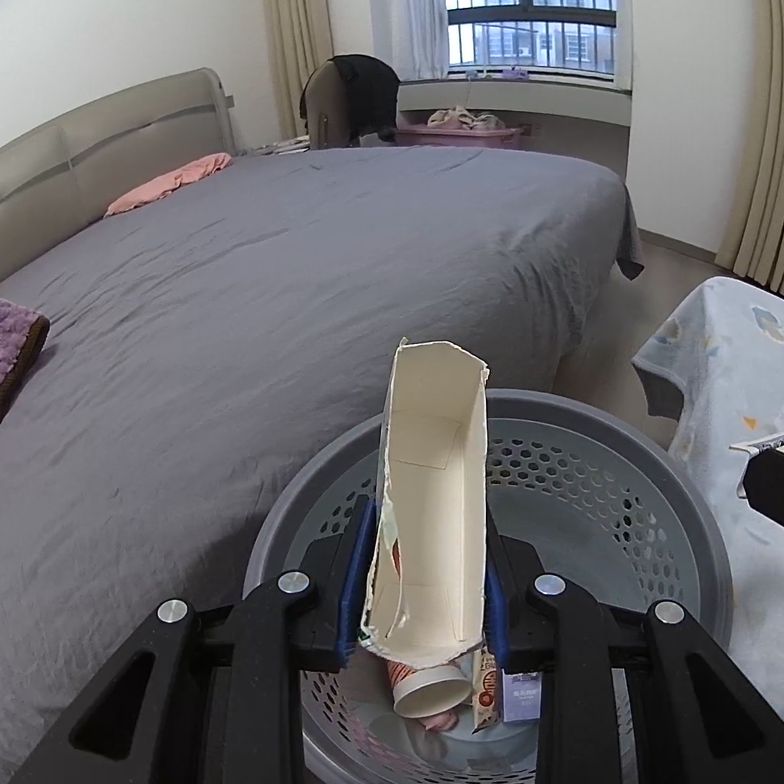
Not the length, the width: how wide is the small carton at 425,596? Use inches. No need to be exact. About 1 in.
Of the paper cup and the small carton at 425,596, which lies nearer to the camera? The small carton.
